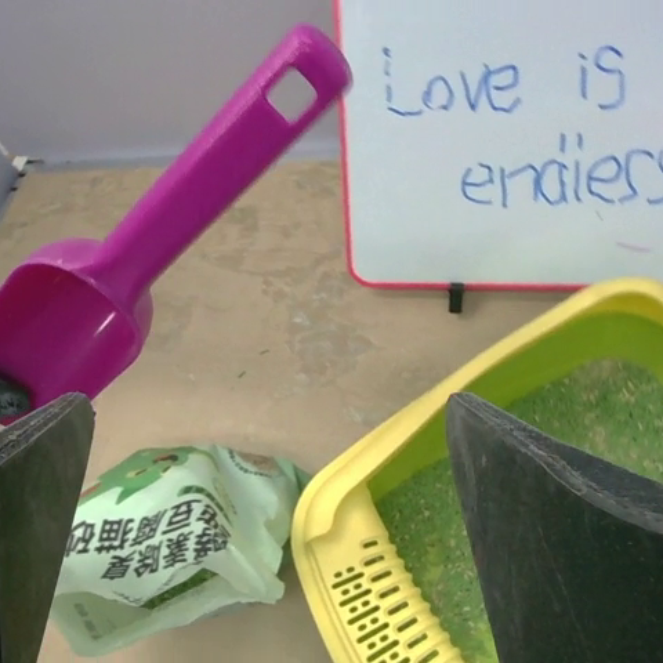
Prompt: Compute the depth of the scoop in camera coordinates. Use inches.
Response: Approximately 9.8 inches.

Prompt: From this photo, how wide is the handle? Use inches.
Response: Approximately 0.8 inches.

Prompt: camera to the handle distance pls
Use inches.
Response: Approximately 6.9 inches.

